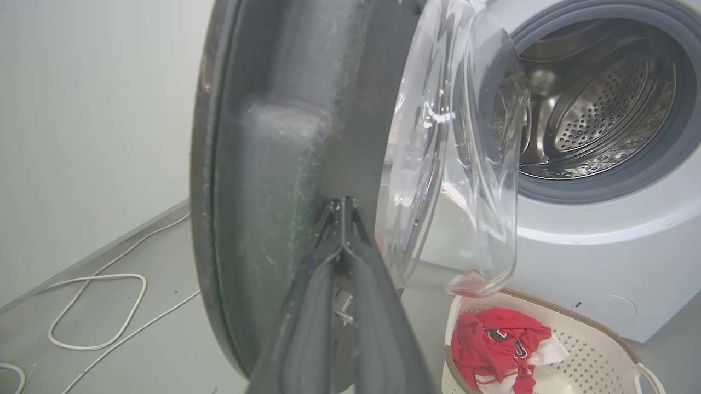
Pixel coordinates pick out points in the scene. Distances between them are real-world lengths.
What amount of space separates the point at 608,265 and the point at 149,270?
3.742 ft

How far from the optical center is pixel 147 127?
0.742m

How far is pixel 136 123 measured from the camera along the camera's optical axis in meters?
0.721

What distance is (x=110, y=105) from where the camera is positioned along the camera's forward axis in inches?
26.26

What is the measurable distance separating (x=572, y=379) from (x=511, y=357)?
168 millimetres

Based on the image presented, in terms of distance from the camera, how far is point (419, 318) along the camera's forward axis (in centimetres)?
63.7

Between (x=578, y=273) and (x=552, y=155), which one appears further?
(x=552, y=155)

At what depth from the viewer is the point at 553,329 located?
51.4cm

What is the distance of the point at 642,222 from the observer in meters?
0.463

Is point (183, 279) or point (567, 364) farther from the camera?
point (183, 279)

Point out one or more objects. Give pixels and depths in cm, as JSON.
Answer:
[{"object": "shiny perforated steel drum", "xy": [602, 104], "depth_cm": 70.1}]

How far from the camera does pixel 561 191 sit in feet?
1.649

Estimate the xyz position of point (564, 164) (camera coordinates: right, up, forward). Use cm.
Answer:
(63.2, 7.4, 77.3)

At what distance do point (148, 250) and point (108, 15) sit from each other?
0.668 meters

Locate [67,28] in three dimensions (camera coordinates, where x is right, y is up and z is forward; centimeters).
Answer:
(-64.9, 37.5, 57.4)

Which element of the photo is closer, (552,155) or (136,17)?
(136,17)

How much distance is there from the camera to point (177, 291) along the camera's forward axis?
2.363ft

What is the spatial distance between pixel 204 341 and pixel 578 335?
0.777 meters
